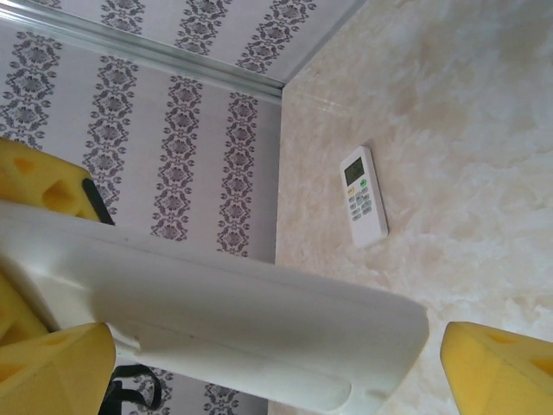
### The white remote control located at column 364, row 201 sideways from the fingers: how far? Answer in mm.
112 mm to the right

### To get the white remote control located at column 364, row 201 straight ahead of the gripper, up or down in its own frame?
down

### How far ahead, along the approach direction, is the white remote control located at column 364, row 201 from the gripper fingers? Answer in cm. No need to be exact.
33 cm

